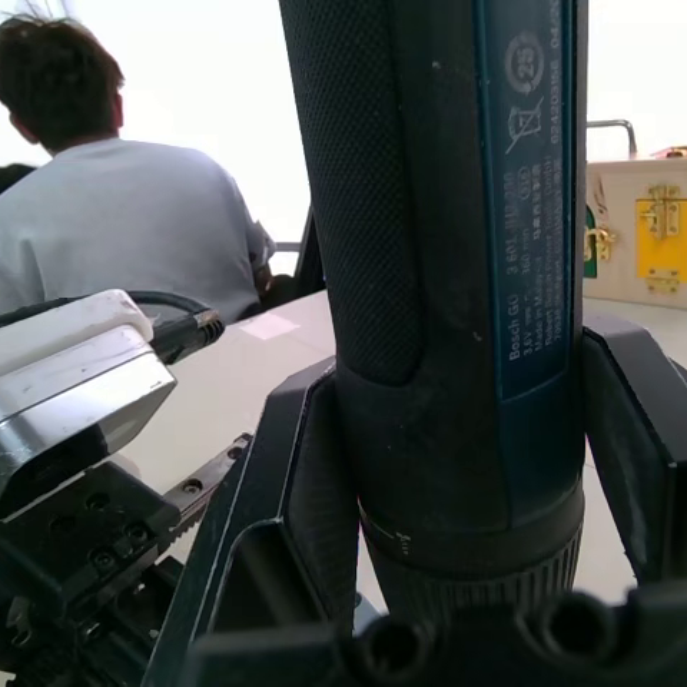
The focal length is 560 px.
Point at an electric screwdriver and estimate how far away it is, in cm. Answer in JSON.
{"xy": [441, 113], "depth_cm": 5.9}
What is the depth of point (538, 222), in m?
0.067
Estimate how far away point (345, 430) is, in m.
0.085
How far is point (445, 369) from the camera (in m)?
0.070
